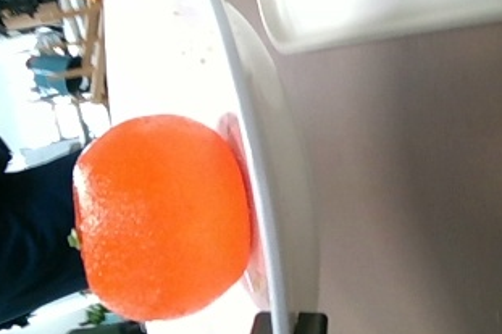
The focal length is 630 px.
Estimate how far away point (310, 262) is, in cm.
16.6
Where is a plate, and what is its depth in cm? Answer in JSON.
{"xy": [186, 54], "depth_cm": 25.5}
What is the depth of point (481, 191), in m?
0.270
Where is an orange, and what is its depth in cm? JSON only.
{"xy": [163, 220], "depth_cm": 19.3}
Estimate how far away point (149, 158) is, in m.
0.198
